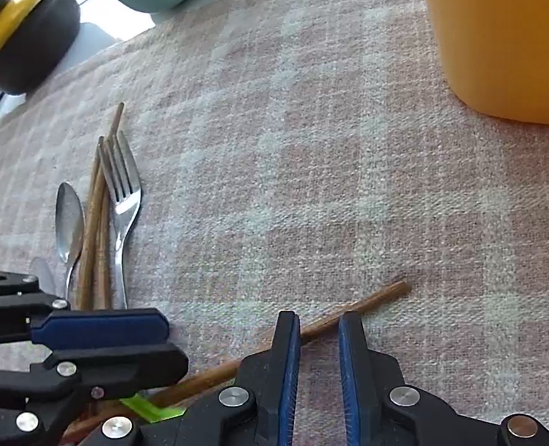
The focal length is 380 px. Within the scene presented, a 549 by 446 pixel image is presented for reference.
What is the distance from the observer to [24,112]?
0.366 m

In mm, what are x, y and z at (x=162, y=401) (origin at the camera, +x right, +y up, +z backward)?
(-48, -73, -142)

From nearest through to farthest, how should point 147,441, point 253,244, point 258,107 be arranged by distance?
point 147,441 → point 253,244 → point 258,107

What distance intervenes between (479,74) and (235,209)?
0.371 ft

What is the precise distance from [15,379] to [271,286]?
0.332 ft

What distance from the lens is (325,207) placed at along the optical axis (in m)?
0.148

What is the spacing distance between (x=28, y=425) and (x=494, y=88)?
7.24 inches

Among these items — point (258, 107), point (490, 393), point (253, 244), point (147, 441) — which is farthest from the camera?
point (258, 107)

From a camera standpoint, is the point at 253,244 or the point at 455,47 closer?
the point at 455,47

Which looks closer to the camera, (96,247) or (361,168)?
(361,168)

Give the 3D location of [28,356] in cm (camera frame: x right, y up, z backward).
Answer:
(-16.8, -8.8, -20.7)

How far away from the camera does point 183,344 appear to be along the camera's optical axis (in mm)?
155

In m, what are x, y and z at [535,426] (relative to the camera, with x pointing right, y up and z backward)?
(0.052, -0.042, -0.057)

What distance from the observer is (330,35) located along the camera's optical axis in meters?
0.184

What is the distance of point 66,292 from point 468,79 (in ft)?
0.759

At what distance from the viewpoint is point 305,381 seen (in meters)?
0.127

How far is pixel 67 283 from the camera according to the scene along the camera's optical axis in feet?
0.670

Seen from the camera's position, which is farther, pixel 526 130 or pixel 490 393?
pixel 526 130

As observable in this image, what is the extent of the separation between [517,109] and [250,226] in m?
0.116

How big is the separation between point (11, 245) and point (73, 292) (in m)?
0.123

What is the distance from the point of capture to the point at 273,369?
0.090 m

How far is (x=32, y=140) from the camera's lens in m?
0.317

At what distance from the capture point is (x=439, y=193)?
0.425ft
